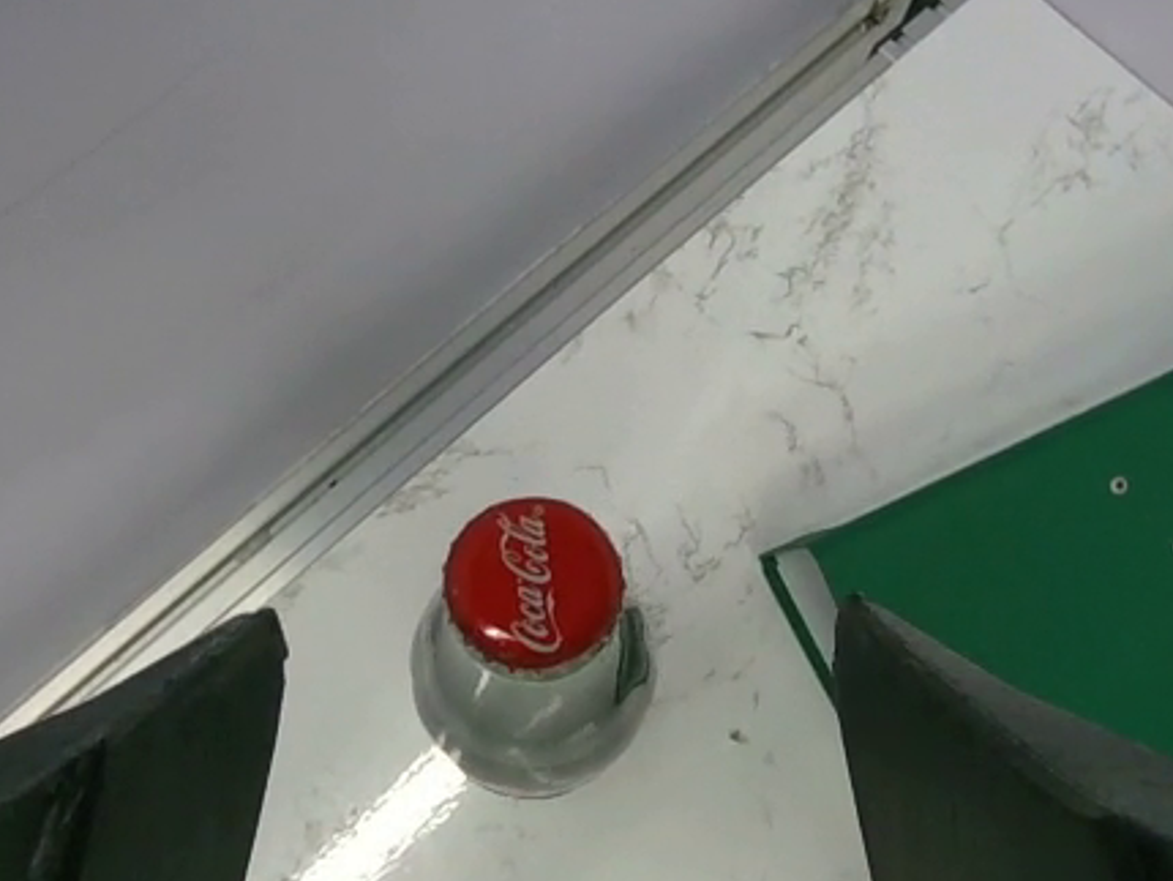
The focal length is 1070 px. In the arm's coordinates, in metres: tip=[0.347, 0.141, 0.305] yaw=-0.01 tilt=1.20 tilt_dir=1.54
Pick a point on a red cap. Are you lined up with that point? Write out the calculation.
Red cap: pixel (530, 631)
Where the gripper would land if lowered straight down: (551, 647)
Gap right in the picture: about -0.003 m
Gap up in the picture: about 0.003 m
Picture right, in the arm's axes = (cos(yaw), sin(yaw)) = (cos(-0.01), sin(-0.01)) = (1.000, -0.010)
Picture up, in the arm's axes = (-sin(yaw), cos(yaw)) = (0.010, 1.000)
Move = gap right * picture right + gap up * picture up = -0.003 * (1.000, -0.010) + 0.003 * (0.010, 1.000) = (-0.003, 0.003) m
New position = tip + move = (0.347, 0.141) + (-0.003, 0.003) = (0.344, 0.144) m
Distance to move = sqrt((-0.003)^2 + 0.003^2) = 0.004 m
Lined up (within 0.02 m)? 0.004 < 0.02, so yes
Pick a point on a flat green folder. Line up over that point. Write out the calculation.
Flat green folder: pixel (1152, 585)
Where the gripper would land if lowered straight down: (551, 647)
Gap right in the picture: about 0.229 m
Gap up in the picture: about 0.064 m
Picture right, in the arm's axes = (cos(yaw), sin(yaw)) = (cos(-0.01), sin(-0.01)) = (1.000, -0.010)
Picture up, in the arm's axes = (-sin(yaw), cos(yaw)) = (0.010, 1.000)
Move = gap right * picture right + gap up * picture up = 0.229 * (1.000, -0.010) + 0.064 * (0.010, 1.000) = (0.230, 0.062) m
New position = tip + move = (0.347, 0.141) + (0.230, 0.062) = (0.577, 0.203) m
Distance to move = sqrt(0.230^2 + 0.062^2) = 0.238 m
Lined up to begin with (within 0.02 m)? 0.238 >= 0.02, so no
